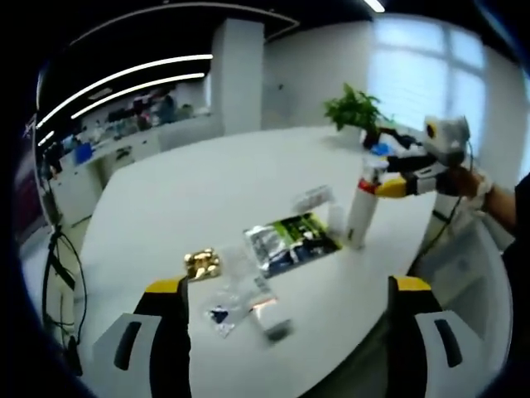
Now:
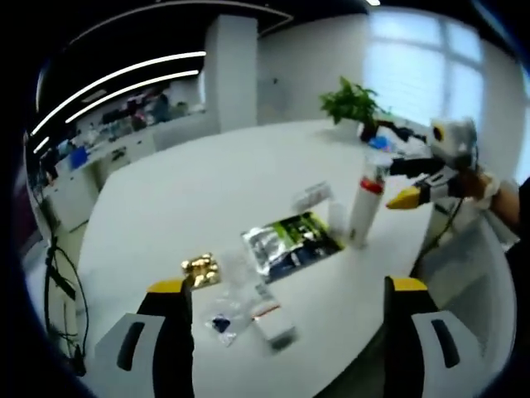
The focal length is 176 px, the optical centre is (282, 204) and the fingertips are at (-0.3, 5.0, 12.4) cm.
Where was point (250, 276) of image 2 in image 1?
[250, 270]
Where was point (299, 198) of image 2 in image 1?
[299, 200]
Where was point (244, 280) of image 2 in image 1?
[244, 273]
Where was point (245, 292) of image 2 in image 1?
[244, 285]
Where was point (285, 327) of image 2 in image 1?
[281, 319]
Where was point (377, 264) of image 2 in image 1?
[375, 263]
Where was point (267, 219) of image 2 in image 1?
[267, 218]
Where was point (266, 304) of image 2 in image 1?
[264, 297]
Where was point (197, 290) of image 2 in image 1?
[198, 282]
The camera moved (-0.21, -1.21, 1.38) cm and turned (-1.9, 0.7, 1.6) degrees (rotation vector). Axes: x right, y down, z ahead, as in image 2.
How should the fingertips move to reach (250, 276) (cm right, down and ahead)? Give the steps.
Match in image 1: (250, 270)
Lens distortion: too large to triangulate
Depth by eye ≈ 22.6 cm
Right of the camera ≈ -4.5 cm
Down from the camera ≈ 10.0 cm
Offset = (right, down, depth) − fingertips = (-4.5, 10.0, 22.6) − (-0.3, 5.0, 12.4) = (-4.2, 5.0, 10.2) cm
Between the fingers? no
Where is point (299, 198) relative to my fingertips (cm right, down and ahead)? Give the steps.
Match in image 1: (299, 200)
Lens distortion: small
With the camera's turn undone = (299, 200) rotated by (1.9, -0.7, -1.6) degrees = (297, 194)
Shift in y = 194 − 198 = -4 px, too small to triangulate
Depth by eye ≈ 38.3 cm
Right of the camera = (x − centre x) × depth ÷ focal length = (299 − 282) × 38.3 ÷ 176 = 3.7 cm
Down from the camera = (y − centre y) × depth ÷ focal length = (198 − 204) × 38.3 ÷ 176 = -1.3 cm
Offset = (right, down, depth) − fingertips = (3.7, -1.3, 38.3) − (-0.3, 5.0, 12.4) = (4.0, -6.3, 25.9) cm
Between the fingers? no
